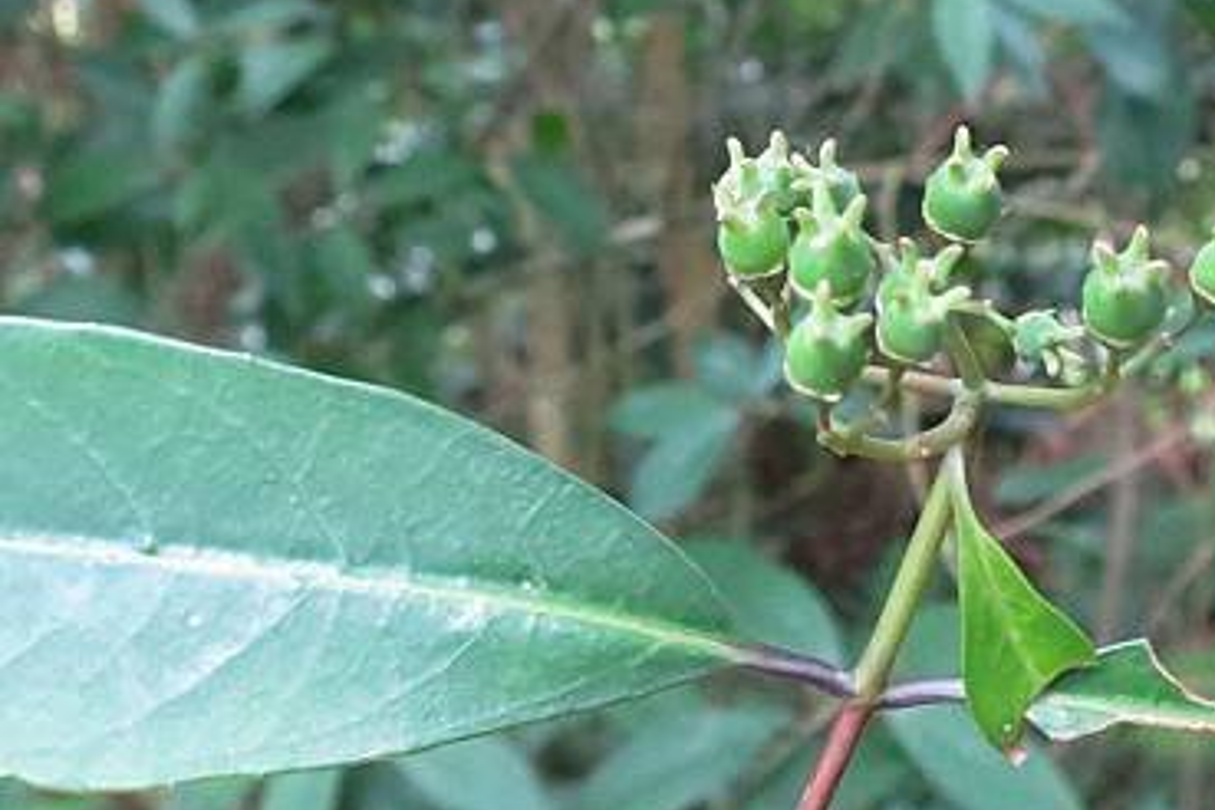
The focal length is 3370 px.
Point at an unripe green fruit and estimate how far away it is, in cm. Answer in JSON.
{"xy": [1124, 294], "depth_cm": 23.6}
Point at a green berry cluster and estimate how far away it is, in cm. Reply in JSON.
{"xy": [933, 278], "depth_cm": 23.4}
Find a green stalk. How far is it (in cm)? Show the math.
Position in the image: (907, 587)
Opposite edges: (861, 702), (959, 449)
Size in the image = sqrt((959 - 861)**2 + (702 - 449)**2) = 271 px
Physical size ~ 1.9 cm
Depth = focal length * physical size / size in the image = 3370 * 1.9 / 271 = 23.6 cm
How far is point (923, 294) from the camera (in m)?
0.23
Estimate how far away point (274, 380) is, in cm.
24.3
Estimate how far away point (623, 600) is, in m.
0.26
